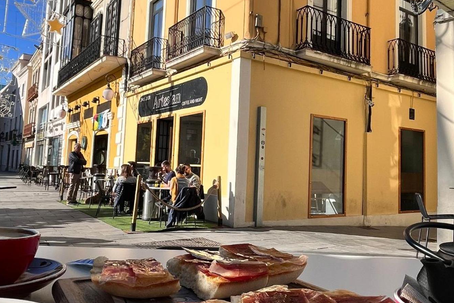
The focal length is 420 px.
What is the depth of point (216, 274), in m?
0.964
